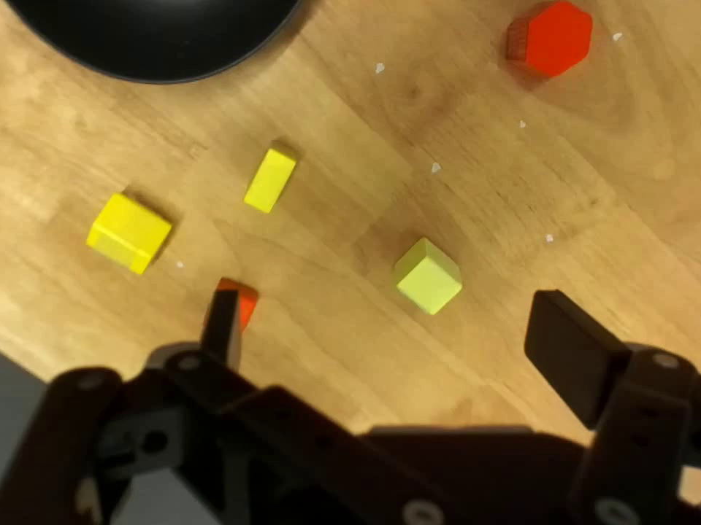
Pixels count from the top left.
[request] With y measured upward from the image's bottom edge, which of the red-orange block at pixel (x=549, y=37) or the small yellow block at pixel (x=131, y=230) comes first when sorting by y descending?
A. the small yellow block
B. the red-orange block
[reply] B. the red-orange block
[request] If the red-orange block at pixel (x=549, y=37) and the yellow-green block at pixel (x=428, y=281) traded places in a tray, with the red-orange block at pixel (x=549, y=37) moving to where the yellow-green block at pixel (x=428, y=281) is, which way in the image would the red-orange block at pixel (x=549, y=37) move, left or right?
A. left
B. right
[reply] A. left
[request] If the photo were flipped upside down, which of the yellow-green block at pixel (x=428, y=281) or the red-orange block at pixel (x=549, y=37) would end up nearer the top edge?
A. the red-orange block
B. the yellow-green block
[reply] B. the yellow-green block
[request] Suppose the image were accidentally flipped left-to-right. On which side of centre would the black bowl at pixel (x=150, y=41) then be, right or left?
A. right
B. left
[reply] A. right
